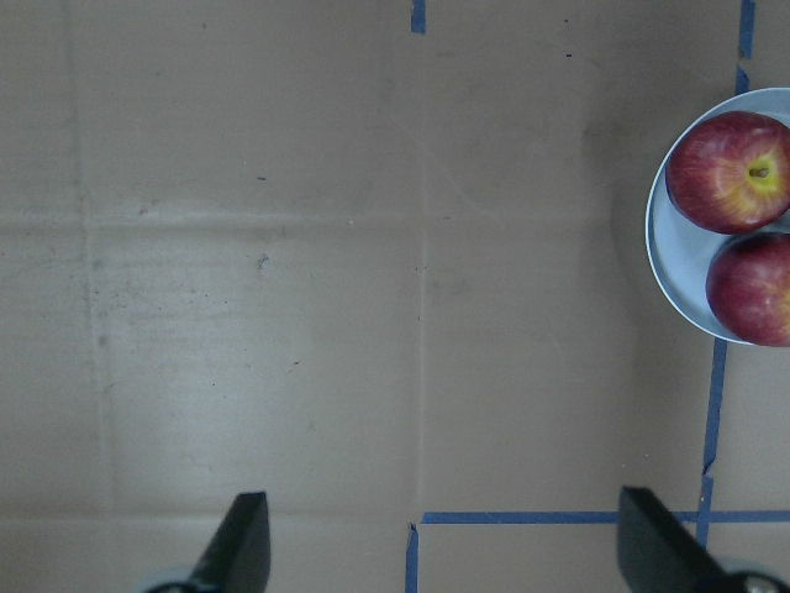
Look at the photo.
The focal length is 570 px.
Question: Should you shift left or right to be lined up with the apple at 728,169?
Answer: Right, no doubt.

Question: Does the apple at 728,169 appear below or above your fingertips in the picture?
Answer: The apple at 728,169 appears above the fingertips in the picture.

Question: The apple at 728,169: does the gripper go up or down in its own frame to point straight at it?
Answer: The gripper should go up.

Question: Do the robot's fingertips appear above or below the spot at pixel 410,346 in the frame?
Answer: The robot's fingertips appear below the spot at pixel 410,346 in the frame.

